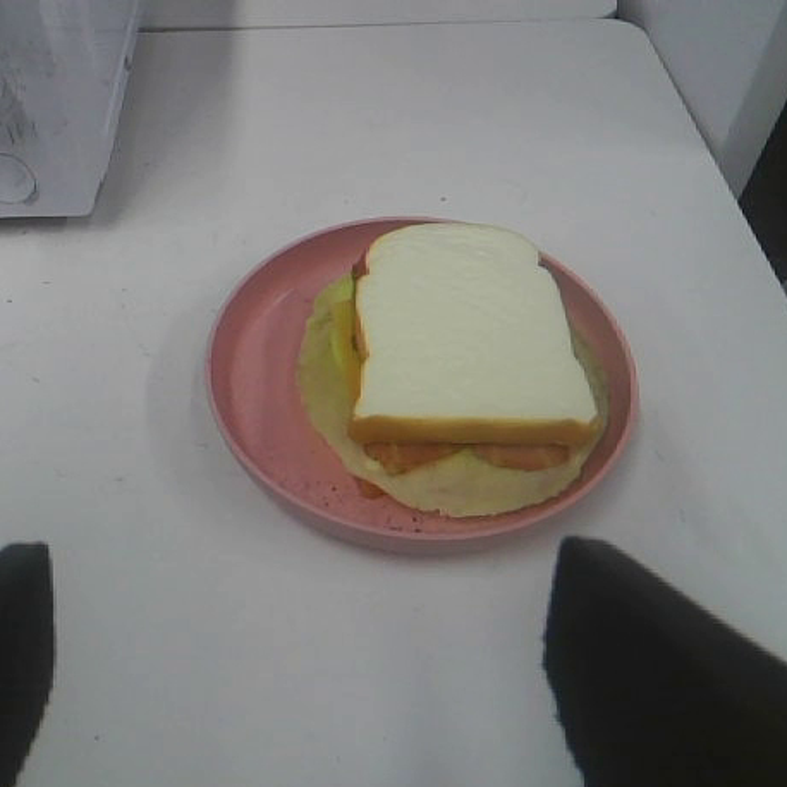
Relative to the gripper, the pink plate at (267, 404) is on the left.
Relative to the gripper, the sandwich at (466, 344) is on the right.
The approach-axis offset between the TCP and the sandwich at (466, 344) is 11 inches.
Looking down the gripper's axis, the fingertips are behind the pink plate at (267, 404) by 12 inches.
